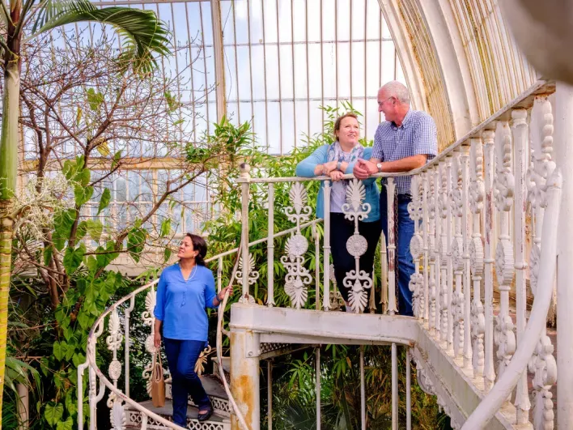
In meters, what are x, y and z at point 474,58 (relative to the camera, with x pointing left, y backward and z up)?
(-1.49, -5.39, 1.24)

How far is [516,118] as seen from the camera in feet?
6.62

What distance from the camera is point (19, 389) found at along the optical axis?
6412 mm

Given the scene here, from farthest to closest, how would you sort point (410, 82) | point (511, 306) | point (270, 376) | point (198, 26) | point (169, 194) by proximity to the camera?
point (198, 26), point (410, 82), point (169, 194), point (270, 376), point (511, 306)

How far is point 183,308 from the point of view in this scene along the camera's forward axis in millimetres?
5174

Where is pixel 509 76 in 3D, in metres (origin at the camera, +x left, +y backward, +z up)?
(-1.48, -4.51, 0.92)

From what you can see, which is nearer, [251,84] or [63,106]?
[63,106]

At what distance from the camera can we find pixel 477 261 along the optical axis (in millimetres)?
2407

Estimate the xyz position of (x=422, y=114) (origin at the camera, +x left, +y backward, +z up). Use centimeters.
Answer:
(-81, -401, 59)

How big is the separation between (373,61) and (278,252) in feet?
20.7

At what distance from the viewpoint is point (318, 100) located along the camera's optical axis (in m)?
12.1

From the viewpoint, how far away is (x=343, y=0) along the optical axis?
456 inches

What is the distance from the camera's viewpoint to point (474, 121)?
5.59 meters

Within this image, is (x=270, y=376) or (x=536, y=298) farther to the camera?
(x=270, y=376)

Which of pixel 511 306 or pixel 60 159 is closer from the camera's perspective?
pixel 511 306

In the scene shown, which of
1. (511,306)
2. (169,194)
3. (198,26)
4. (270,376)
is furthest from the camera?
(198,26)

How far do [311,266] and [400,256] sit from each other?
2.03 metres

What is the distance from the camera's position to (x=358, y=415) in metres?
6.16

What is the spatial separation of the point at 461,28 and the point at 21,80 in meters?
3.84

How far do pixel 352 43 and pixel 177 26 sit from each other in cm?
309

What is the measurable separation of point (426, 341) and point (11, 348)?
4567 millimetres

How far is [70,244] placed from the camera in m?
6.48

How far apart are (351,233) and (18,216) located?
230 centimetres
